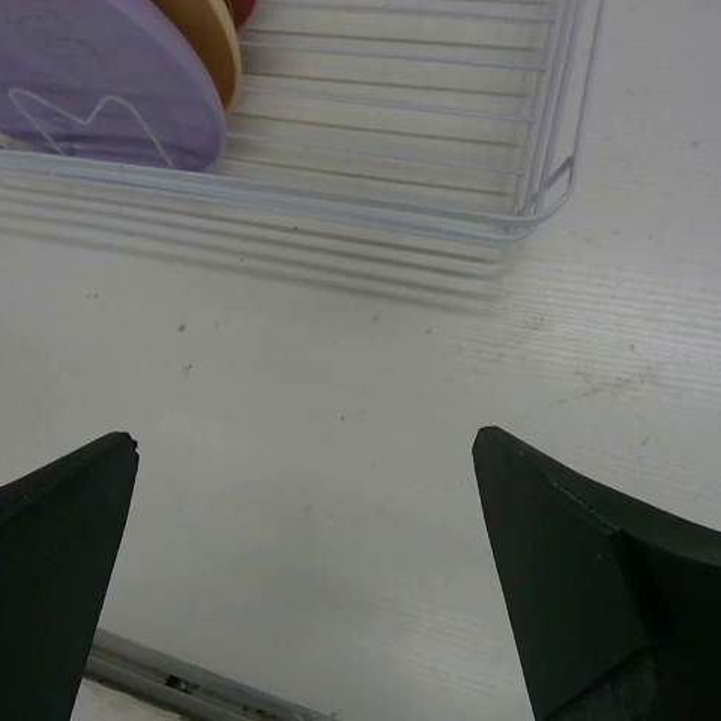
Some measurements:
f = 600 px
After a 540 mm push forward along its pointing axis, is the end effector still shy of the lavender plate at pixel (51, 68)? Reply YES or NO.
NO
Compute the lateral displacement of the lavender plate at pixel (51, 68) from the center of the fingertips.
Left 13.1 cm
